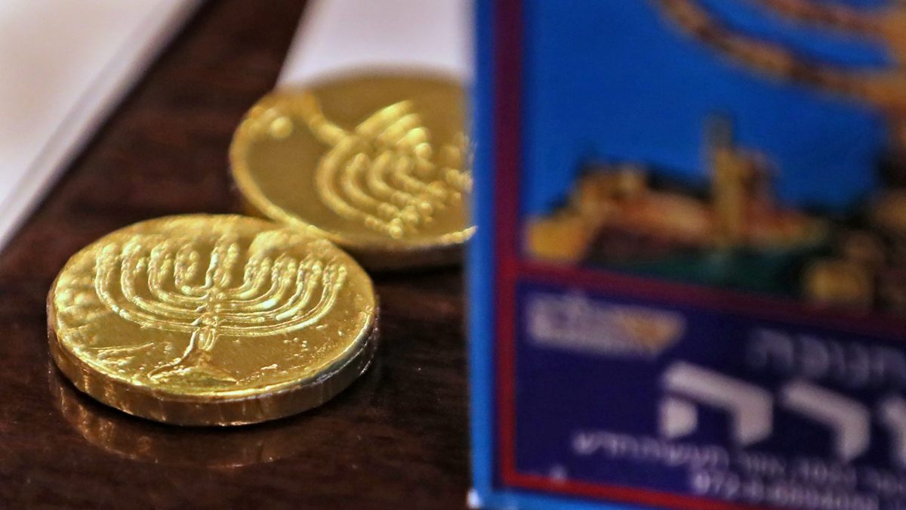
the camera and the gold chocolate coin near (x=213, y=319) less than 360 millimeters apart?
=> Yep
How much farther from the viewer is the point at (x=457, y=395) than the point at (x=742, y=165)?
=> 44 millimeters
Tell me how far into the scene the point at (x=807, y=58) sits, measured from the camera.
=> 157 millimeters
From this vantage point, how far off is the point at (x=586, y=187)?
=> 163 millimeters
